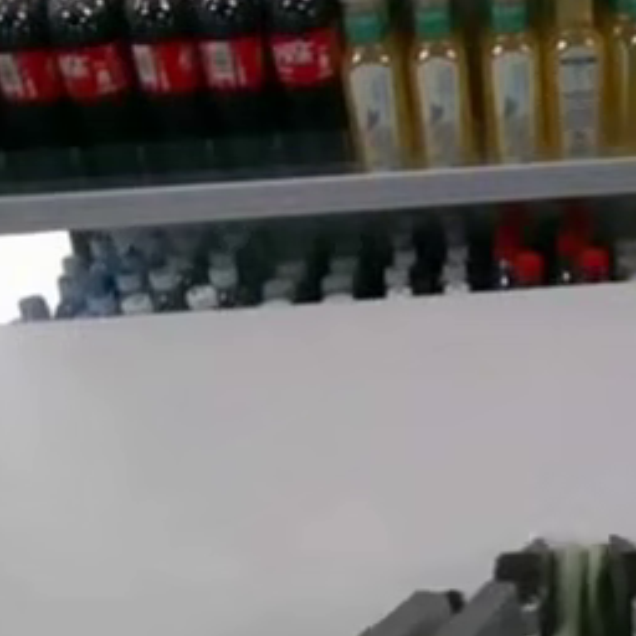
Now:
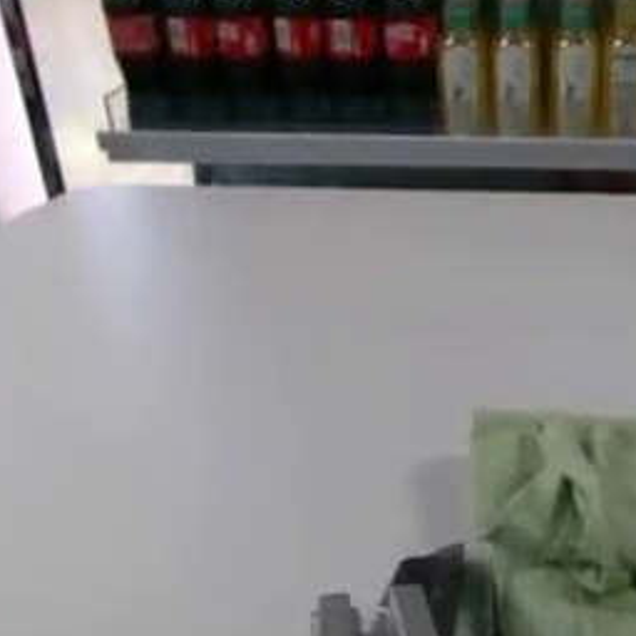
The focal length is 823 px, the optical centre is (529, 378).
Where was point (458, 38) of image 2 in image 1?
[366, 53]
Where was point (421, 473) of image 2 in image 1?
out of view
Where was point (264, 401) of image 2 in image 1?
out of view
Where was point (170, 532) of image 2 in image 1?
out of view
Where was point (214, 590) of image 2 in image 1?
out of view
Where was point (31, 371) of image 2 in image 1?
out of view
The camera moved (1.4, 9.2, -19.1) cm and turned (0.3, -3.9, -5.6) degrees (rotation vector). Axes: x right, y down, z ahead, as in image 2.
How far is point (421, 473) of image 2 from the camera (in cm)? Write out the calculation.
Match in image 1: out of view, so can't triangulate
Depth by eye ≈ 28.5 cm
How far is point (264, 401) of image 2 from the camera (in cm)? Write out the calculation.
Match in image 1: out of view, so can't triangulate
Depth by eye ≈ 32.5 cm
